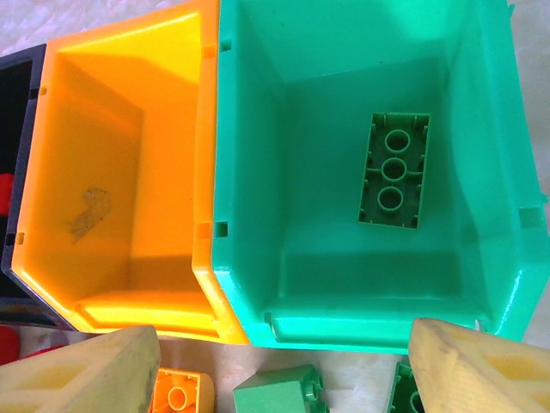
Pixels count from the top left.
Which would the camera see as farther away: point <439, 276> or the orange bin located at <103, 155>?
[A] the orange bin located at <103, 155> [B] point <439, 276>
A
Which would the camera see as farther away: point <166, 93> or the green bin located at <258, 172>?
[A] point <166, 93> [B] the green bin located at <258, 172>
A
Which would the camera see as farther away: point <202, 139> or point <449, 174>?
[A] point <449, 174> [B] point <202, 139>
A
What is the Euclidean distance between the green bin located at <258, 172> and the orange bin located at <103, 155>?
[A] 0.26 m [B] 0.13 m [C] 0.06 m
B
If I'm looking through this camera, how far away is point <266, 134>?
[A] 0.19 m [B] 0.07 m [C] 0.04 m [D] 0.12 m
A
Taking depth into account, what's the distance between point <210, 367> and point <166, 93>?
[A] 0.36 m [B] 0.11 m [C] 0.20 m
C
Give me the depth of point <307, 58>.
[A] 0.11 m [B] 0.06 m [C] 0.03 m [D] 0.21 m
D
